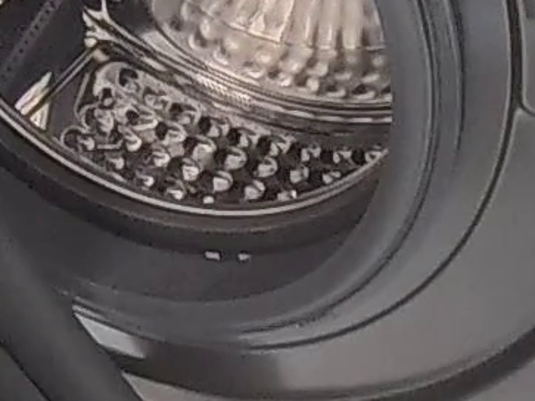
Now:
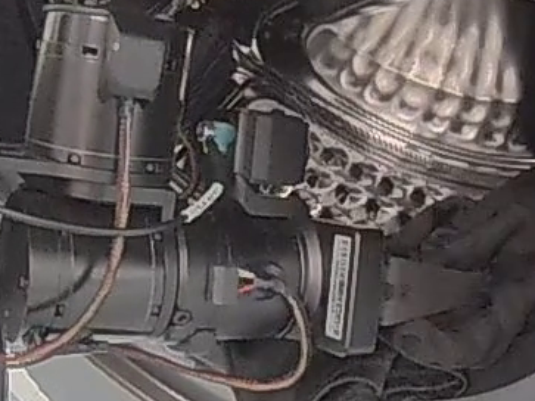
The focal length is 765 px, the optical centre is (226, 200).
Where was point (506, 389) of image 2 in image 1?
[316, 275]
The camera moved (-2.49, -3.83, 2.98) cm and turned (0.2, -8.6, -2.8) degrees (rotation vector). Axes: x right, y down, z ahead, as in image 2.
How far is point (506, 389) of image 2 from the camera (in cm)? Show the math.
In image 1: (316, 275)
Lens distortion: too large to triangulate
Depth ≈ 28.7 cm
